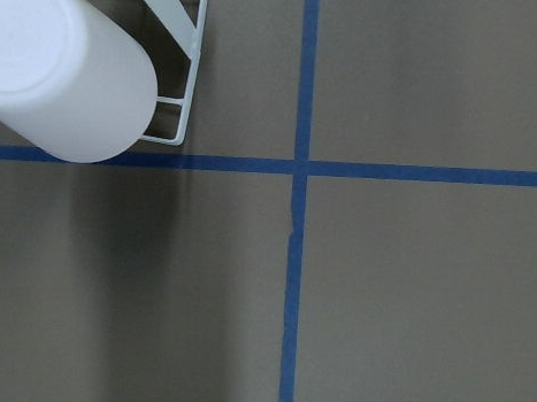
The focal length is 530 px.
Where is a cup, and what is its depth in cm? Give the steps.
Pixel: (32, 51)
Edge pixels: (6, 123), (93, 7)
Size in pixels = sqrt((93 - 6)**2 + (123 - 7)**2) = 145 px
Physical size ~ 5.8 cm
Depth = focal length * physical size / size in pixels = 530 * 5.8 / 145 = 21.2 cm
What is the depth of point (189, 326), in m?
0.357
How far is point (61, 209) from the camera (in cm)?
36.1
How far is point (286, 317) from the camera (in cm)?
35.4
